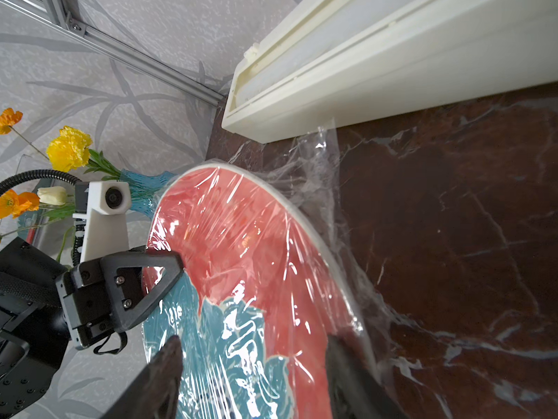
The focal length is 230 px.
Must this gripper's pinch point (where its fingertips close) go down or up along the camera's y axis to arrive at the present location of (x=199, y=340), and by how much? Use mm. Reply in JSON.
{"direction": "down", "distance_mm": 37}

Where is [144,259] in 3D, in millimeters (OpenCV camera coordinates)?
(-119, 41, 194)

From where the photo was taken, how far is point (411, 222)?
18.2cm

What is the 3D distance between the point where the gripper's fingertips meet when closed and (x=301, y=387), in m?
0.031

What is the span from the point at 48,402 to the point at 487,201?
90.6 cm

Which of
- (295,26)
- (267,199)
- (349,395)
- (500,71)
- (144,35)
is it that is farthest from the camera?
(144,35)

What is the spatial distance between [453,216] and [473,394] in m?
0.091

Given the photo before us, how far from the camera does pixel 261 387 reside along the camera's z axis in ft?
0.398

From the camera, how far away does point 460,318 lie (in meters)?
0.149

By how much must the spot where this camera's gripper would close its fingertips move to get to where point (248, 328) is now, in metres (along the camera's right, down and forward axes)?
(-0.007, 0.012, 0.038)

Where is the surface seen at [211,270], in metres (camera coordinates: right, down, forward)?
(-0.048, 0.040, 0.160)

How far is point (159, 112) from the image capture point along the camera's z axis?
2.068 feet

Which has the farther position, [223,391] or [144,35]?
[144,35]

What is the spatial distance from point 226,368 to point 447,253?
0.154 meters

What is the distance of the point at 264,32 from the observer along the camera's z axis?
46.1 centimetres

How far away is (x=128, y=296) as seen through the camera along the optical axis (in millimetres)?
199

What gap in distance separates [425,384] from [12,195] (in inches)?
20.73

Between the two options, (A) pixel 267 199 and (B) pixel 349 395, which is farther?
(A) pixel 267 199

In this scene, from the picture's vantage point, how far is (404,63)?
0.474 feet

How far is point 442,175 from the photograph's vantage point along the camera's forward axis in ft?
0.569

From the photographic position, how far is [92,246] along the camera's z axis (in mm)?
211

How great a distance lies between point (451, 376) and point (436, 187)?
0.107 m

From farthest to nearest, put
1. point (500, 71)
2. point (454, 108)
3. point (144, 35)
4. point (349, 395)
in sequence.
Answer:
point (144, 35) > point (454, 108) > point (500, 71) > point (349, 395)

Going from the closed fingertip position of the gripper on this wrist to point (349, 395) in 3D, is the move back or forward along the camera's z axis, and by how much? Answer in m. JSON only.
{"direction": "back", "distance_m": 0.020}

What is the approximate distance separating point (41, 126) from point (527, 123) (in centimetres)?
77.8

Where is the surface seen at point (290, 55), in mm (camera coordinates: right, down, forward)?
(9, -139, 233)

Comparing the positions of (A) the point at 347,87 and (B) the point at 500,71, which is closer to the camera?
(B) the point at 500,71
